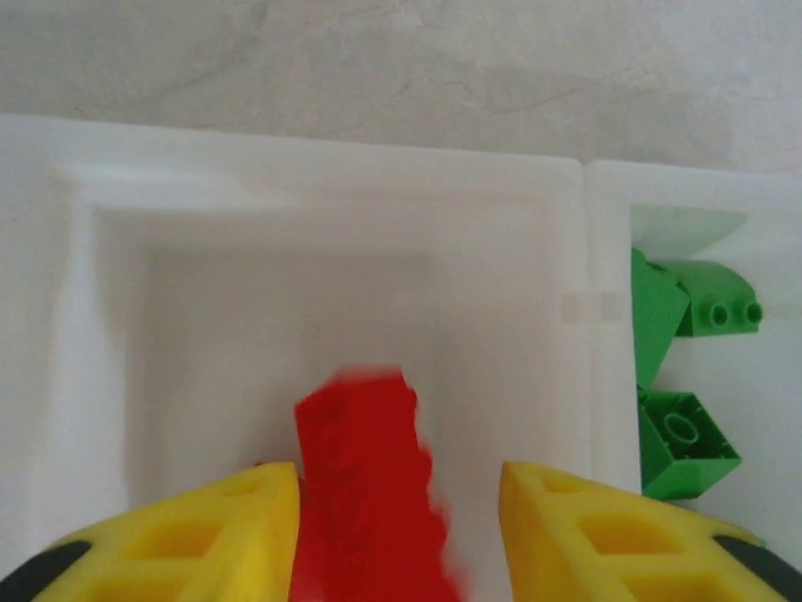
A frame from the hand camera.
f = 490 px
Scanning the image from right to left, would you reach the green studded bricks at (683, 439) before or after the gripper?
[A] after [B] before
B
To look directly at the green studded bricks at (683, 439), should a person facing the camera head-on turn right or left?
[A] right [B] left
B
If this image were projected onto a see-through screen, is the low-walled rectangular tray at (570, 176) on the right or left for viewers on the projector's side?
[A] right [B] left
A
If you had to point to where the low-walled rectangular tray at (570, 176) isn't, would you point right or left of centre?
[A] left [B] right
A
